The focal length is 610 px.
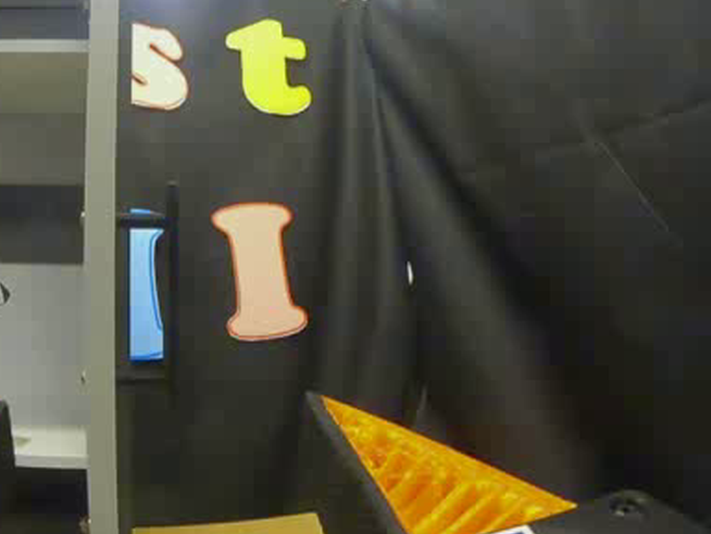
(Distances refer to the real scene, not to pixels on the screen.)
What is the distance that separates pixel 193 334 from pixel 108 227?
85.6 cm

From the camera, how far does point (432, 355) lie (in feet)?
4.05

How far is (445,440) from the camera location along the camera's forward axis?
119.3 centimetres

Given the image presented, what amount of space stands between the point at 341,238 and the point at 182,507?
0.71 metres

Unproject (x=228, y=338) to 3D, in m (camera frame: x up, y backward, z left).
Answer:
(-0.160, -1.132, 0.238)

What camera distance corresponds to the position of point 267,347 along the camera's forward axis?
1.17 m

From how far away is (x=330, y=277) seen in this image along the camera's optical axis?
1254 mm

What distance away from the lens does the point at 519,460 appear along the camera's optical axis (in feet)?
3.33

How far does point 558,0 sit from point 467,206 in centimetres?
46.4

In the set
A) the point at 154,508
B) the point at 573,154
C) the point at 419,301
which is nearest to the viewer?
the point at 573,154

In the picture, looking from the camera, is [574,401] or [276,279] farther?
[276,279]

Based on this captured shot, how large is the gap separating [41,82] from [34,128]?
15.7 centimetres

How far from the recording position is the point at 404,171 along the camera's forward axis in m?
1.29

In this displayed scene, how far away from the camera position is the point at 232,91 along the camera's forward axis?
120.5cm

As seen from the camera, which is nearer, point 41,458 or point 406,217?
point 41,458

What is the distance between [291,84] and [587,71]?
0.70 meters

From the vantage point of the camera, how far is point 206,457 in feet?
3.63

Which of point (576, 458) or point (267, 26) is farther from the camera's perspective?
point (267, 26)

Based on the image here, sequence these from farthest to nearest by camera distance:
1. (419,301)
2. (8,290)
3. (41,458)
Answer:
(419,301), (8,290), (41,458)

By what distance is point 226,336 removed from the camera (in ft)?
3.71

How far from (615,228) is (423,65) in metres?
0.61

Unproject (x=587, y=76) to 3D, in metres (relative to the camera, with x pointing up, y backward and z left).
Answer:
(0.308, -0.862, -0.393)

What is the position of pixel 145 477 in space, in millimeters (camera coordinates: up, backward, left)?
(-482, -1051, 368)
